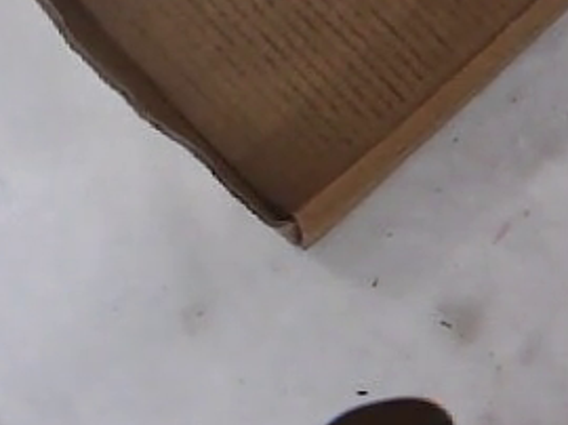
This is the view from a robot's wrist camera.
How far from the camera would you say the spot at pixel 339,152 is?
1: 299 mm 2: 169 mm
1
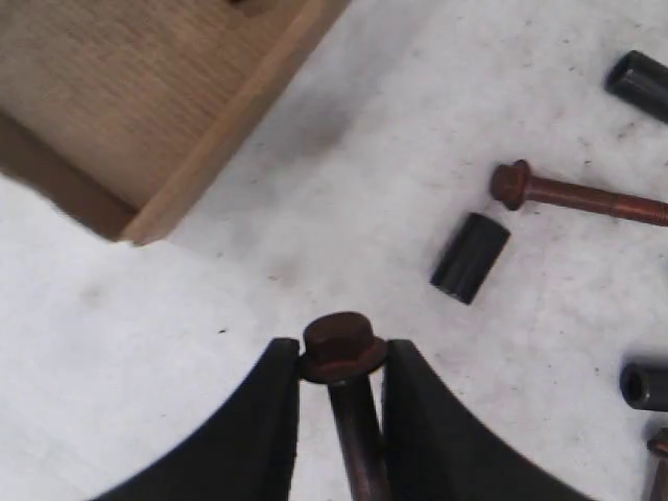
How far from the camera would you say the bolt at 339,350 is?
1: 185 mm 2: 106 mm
2
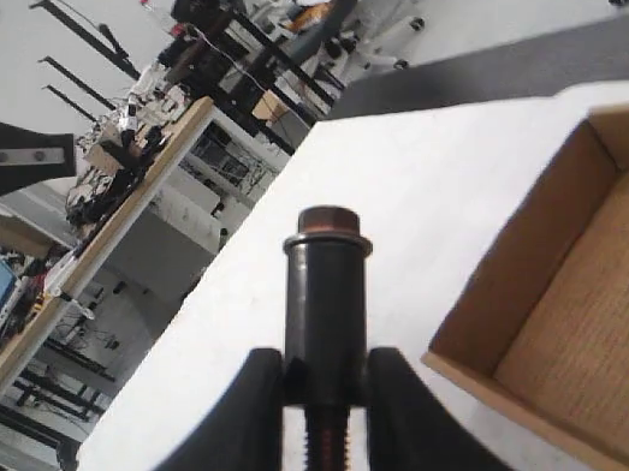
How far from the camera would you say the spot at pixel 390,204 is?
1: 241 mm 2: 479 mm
2
